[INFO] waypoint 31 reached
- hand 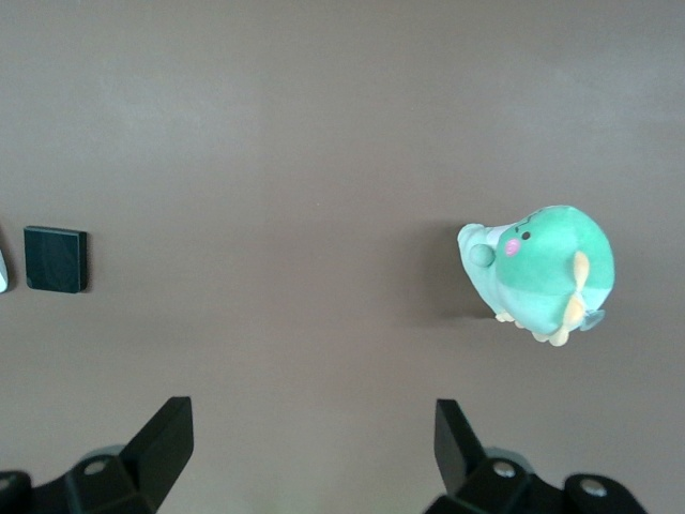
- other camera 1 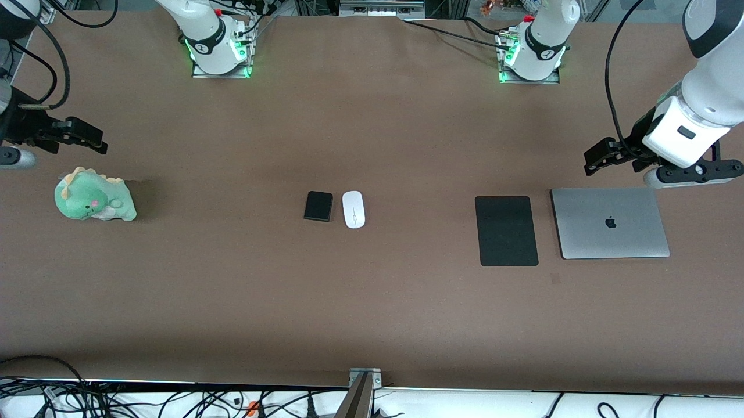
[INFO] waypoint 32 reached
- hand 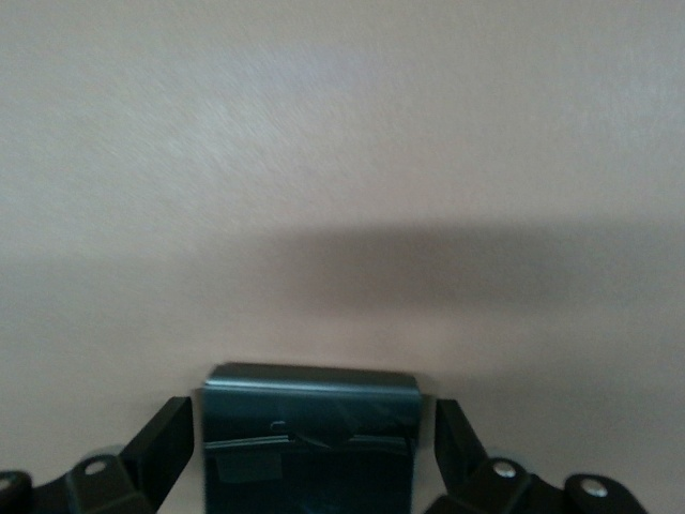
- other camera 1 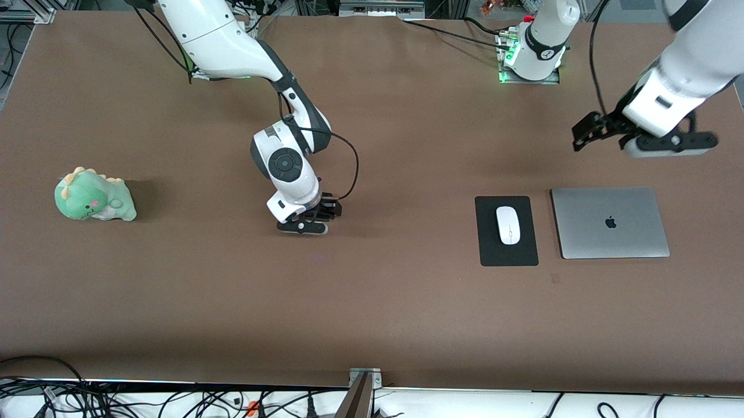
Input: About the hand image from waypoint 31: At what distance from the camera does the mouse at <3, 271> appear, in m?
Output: 0.549 meters.
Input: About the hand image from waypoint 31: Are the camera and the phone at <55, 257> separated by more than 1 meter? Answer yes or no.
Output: No.
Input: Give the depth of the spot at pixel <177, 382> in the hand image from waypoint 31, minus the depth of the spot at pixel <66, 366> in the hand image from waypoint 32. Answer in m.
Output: 0.436 meters.
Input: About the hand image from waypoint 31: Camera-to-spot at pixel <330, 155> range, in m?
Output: 0.521 meters.
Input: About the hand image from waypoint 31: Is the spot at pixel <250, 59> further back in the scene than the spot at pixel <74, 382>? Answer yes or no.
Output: No.
